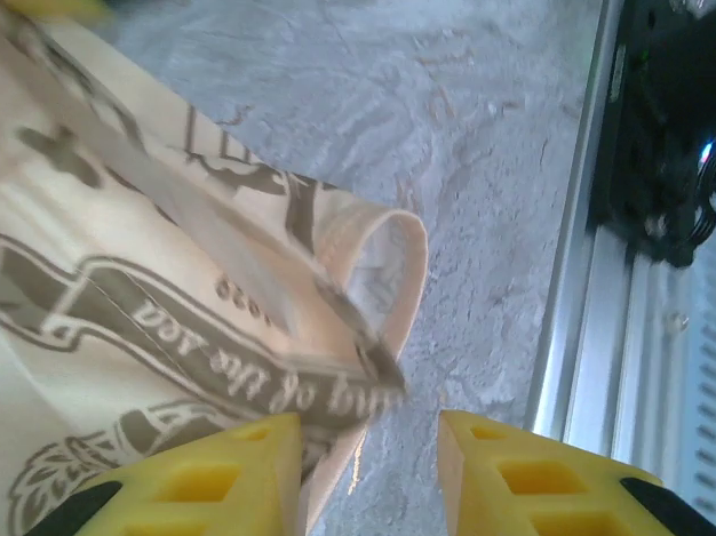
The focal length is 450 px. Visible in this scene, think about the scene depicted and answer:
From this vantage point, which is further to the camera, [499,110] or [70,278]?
[499,110]

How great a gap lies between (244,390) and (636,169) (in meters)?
0.231

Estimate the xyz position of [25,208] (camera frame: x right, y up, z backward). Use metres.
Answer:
(-0.071, 0.013, -0.095)

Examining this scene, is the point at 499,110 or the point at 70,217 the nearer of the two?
the point at 70,217

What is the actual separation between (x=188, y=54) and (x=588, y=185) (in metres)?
0.194

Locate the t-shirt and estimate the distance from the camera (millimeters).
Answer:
(161, 279), 101 millimeters

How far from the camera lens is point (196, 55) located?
15.2 centimetres

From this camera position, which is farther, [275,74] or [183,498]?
[275,74]

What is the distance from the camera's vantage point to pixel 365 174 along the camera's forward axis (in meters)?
0.171

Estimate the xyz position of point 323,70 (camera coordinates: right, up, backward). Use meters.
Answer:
(-0.013, 0.077, -0.173)

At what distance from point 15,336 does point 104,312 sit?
16mm

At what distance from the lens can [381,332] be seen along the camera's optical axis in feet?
0.502

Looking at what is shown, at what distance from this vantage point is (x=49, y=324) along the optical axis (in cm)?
9.2

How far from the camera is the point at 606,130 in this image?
24.0cm

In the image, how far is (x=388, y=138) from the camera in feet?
0.588

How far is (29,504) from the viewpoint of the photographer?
0.087m

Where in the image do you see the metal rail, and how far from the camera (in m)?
(585, 336), 0.202 m

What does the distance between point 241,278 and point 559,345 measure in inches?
5.71

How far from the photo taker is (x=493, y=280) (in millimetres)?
186
